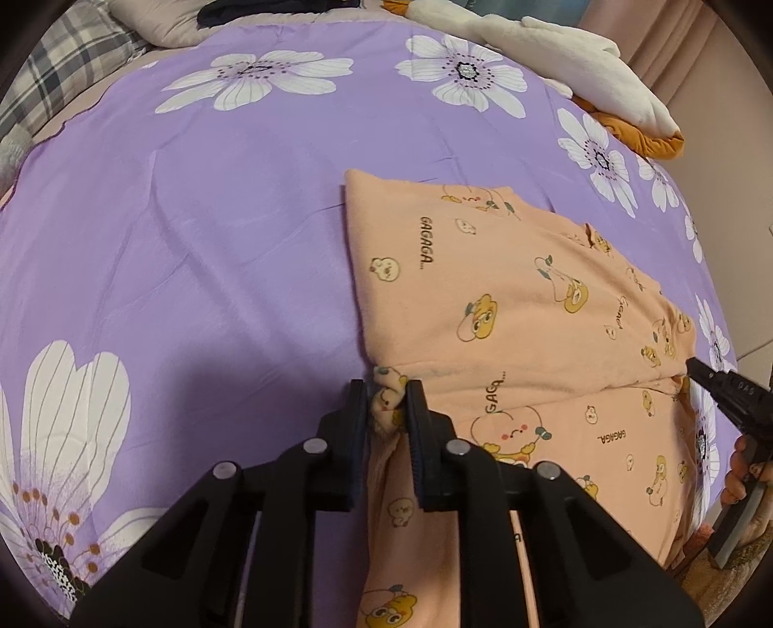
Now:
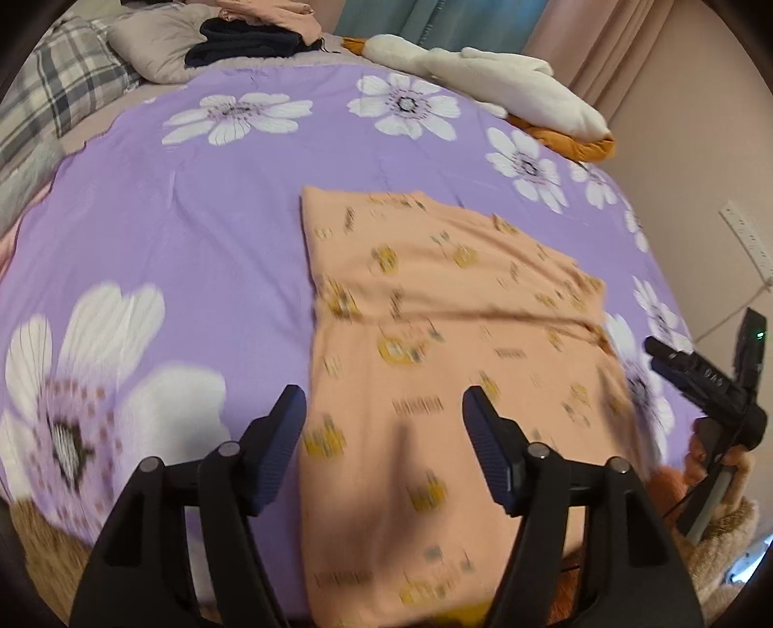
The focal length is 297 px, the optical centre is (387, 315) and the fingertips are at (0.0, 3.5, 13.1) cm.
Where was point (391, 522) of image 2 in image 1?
out of view
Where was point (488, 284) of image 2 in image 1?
[600, 339]
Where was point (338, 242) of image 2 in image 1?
[411, 287]
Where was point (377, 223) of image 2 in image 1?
[465, 243]
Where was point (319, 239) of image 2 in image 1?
[379, 280]
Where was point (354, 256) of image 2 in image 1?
[436, 316]
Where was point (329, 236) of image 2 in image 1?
[394, 274]
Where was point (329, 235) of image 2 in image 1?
[394, 272]
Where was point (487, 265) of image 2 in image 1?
[595, 308]
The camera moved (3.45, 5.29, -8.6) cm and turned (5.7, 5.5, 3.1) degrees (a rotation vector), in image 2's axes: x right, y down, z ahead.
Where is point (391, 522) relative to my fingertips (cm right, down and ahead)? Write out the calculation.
Match in image 1: out of view, so can't triangulate
Depth by eye: about 13.3 cm
Right of the camera: about 0.2 cm
Down from the camera: about 11.3 cm
Offset = (right, down, depth) - fingertips = (0.2, 11.3, 13.3) - (0.0, 3.5, 13.1) = (0.2, 7.8, 0.2) cm
Would closing now pinch that exact spot? no
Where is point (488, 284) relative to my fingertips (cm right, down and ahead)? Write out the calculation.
Match in image 1: (600, 339)
Lens distortion: too large to triangulate
Depth by eye: about 25.8 cm
Right of the camera: about 9.2 cm
Down from the camera: about -2.9 cm
Offset = (right, down, depth) - fingertips = (9.2, -2.9, 25.8) - (0.0, 3.5, 13.1) = (9.2, -6.4, 12.7) cm
Would closing now pinch that exact spot? no
